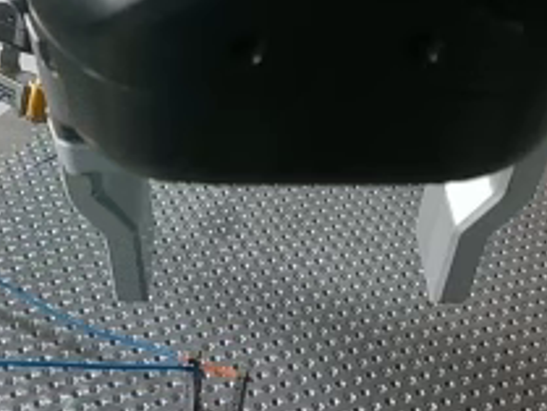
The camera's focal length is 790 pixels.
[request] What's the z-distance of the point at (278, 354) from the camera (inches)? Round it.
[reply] 26
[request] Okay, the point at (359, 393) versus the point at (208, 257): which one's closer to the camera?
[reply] point at (359, 393)
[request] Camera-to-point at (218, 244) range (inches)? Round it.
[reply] 30
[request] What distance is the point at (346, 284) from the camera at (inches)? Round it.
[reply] 29
